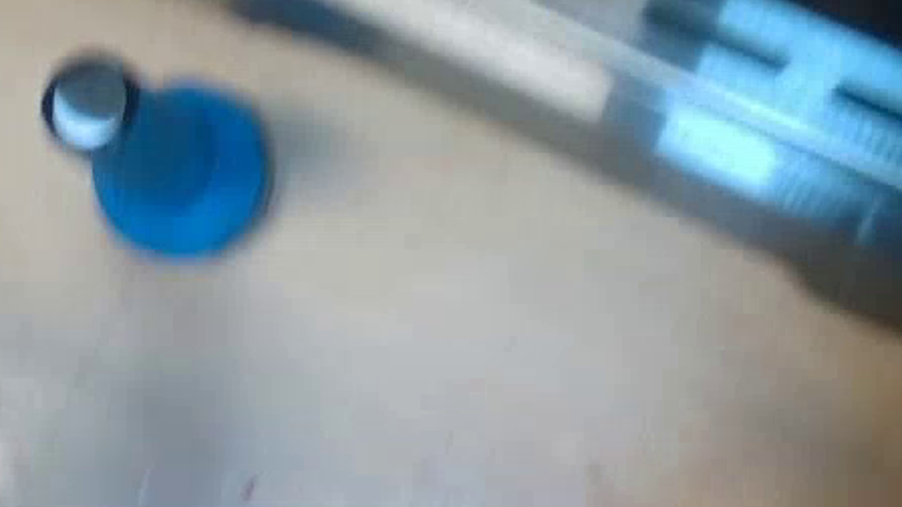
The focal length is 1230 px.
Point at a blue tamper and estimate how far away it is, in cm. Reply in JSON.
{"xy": [176, 165], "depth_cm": 32.7}
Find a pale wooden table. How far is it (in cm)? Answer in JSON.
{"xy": [474, 383], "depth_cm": 34.7}
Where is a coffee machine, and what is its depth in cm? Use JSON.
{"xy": [615, 21], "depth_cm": 29.5}
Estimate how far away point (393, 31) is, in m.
0.309
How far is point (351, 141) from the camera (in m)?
0.361
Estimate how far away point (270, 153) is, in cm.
36.4
